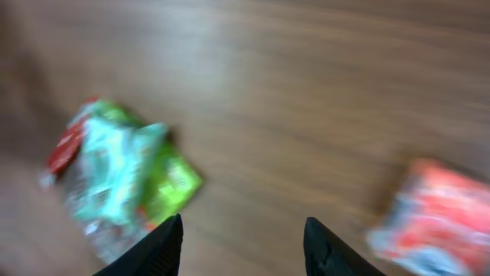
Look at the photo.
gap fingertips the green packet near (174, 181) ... 170 mm
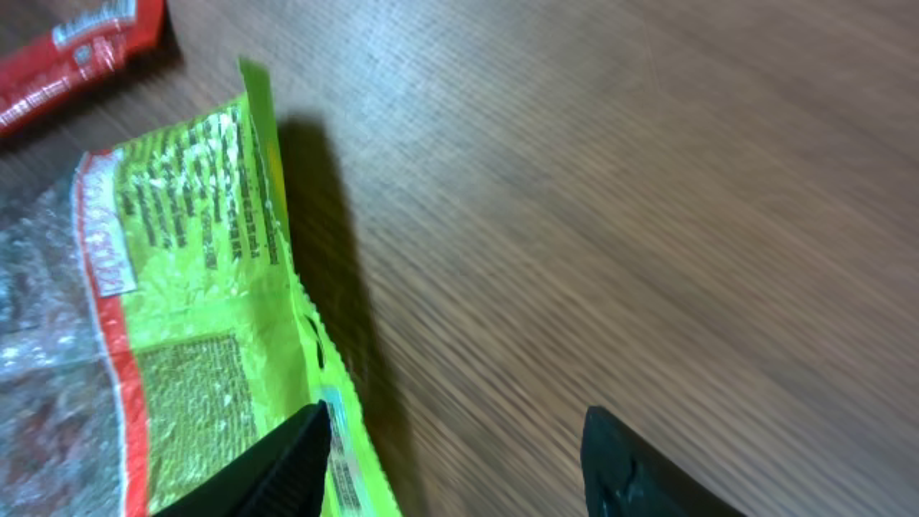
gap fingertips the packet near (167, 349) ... 102 mm
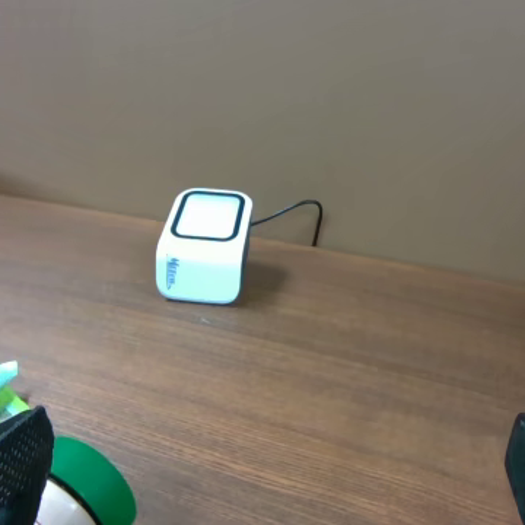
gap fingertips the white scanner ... 395 mm
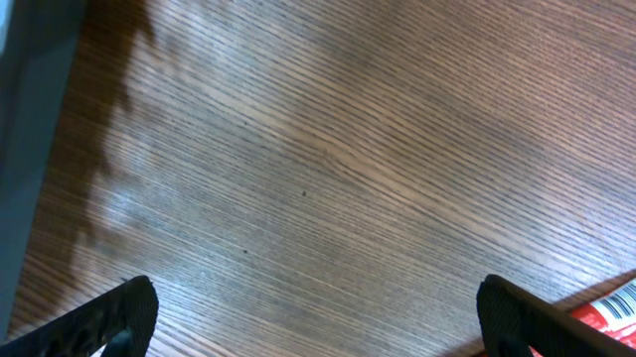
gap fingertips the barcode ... 163 mm
